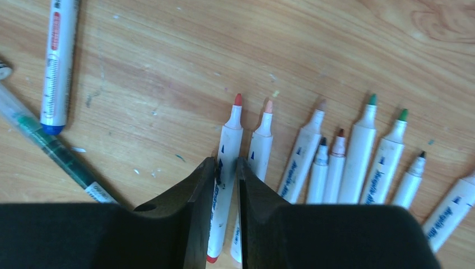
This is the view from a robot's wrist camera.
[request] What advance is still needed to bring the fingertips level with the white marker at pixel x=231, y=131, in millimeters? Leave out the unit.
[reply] 11
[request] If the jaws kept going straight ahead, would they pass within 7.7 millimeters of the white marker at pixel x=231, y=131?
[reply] no
